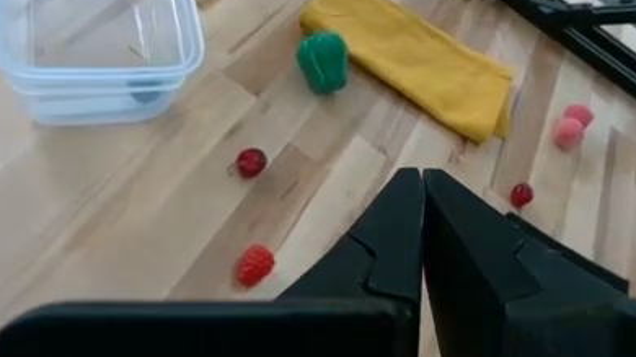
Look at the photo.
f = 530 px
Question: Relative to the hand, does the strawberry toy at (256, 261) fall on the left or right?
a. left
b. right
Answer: a

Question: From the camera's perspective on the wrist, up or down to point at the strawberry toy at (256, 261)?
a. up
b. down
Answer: b

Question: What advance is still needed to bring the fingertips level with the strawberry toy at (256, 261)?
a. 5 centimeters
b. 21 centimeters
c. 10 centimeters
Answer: b

